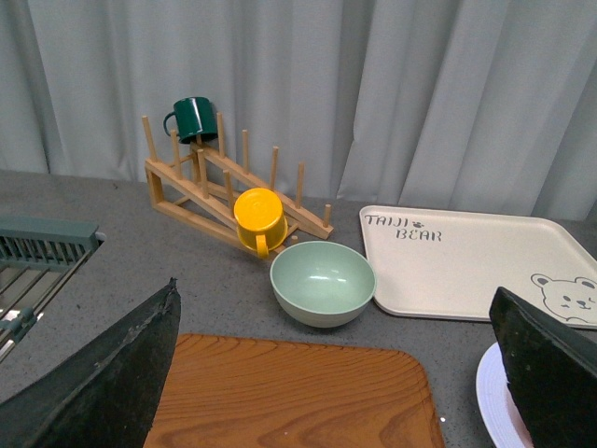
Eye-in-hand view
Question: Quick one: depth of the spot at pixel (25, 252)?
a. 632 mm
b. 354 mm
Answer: a. 632 mm

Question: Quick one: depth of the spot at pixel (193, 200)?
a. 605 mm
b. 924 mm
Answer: a. 605 mm

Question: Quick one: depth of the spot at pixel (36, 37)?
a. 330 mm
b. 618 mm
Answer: b. 618 mm

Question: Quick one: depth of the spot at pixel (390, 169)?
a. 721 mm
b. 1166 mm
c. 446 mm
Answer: a. 721 mm

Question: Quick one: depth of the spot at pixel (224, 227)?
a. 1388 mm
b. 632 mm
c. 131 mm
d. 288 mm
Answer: b. 632 mm

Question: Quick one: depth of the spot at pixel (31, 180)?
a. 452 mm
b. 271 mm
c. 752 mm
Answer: c. 752 mm

